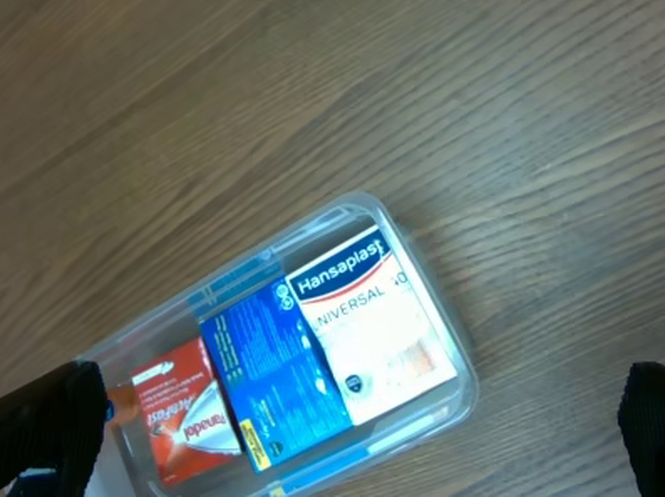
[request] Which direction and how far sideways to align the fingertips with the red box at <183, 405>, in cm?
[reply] The lateral move that lines the hand up with the red box at <183, 405> is 12.7 cm left.
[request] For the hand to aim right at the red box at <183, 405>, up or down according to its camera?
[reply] To point straight at the red box at <183, 405>, the robot's hand shifts in its camera picture down.
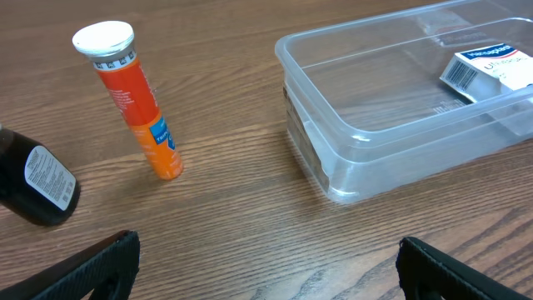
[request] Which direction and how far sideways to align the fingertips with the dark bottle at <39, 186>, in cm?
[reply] The lateral move that lines the hand up with the dark bottle at <39, 186> is 17.3 cm left.
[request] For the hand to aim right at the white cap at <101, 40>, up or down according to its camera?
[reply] To point straight at the white cap at <101, 40>, the robot's hand shifts in its camera picture up.
